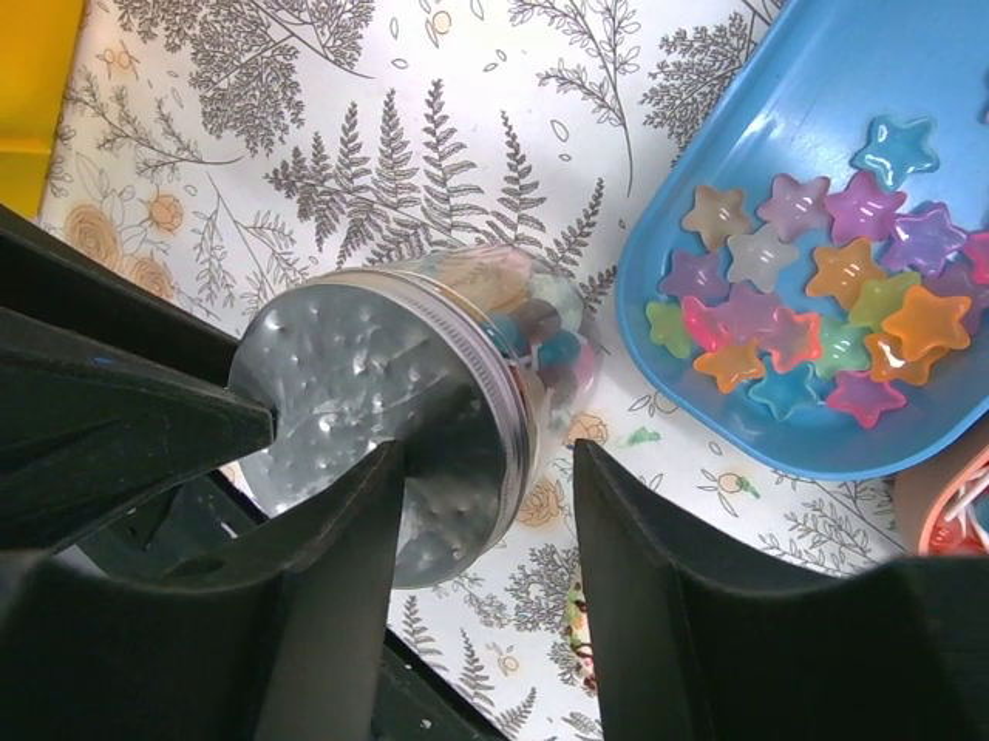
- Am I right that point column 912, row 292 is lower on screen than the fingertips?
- no
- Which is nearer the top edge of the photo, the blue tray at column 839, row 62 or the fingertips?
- the blue tray at column 839, row 62
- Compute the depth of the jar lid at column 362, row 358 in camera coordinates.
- 0.146 m
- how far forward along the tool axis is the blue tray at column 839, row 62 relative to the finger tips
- 0.102 m
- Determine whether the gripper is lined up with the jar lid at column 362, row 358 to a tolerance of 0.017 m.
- no
